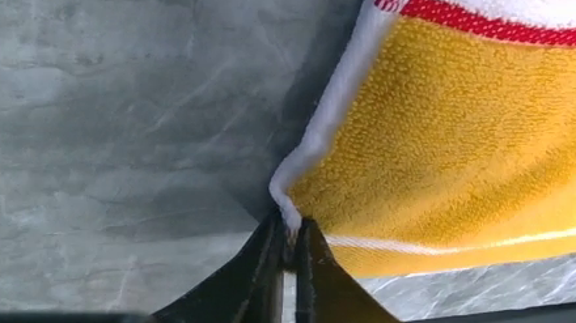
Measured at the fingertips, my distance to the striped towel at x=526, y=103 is 3 inches.
